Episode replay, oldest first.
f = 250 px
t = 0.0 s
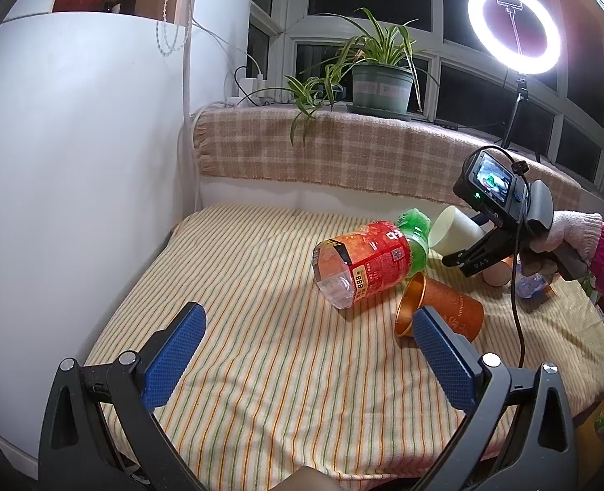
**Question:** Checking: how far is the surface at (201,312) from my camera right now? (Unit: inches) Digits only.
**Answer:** 4.0

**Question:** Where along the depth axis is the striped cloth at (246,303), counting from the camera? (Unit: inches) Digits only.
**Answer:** 11.1

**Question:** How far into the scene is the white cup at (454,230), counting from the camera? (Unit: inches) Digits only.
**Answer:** 11.2

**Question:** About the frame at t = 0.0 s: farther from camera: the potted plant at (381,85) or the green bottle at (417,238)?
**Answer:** potted plant

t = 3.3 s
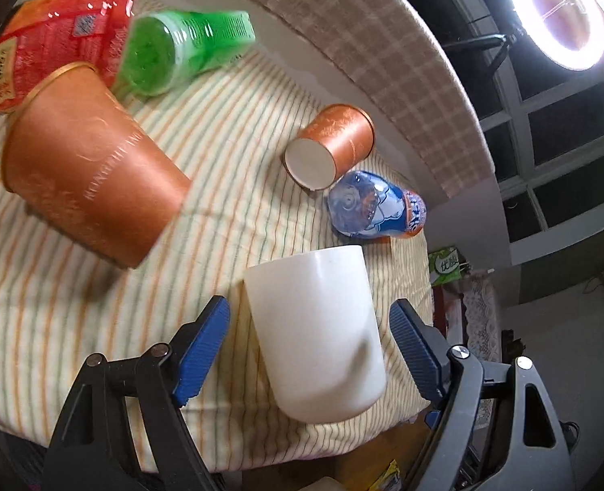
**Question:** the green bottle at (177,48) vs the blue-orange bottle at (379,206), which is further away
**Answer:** blue-orange bottle

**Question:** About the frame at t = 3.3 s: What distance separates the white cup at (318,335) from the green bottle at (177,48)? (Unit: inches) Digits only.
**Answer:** 7.3

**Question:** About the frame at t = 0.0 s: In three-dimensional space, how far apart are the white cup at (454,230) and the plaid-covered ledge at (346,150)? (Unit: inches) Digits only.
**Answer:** 9.0

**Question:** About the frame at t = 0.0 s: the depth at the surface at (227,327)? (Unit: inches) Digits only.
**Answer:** 9.9

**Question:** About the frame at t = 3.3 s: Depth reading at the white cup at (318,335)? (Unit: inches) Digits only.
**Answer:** 4.5

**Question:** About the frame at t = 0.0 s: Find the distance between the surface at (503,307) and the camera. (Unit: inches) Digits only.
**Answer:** 10.6

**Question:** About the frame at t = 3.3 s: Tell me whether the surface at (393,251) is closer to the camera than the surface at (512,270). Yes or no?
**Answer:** yes

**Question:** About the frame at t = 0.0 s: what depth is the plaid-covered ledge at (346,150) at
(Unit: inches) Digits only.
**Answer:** 16.0

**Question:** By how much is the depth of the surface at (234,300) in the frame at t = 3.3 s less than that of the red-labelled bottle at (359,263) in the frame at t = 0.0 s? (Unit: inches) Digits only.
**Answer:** 3.6

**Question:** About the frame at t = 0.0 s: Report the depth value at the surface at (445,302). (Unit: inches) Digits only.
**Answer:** 8.2

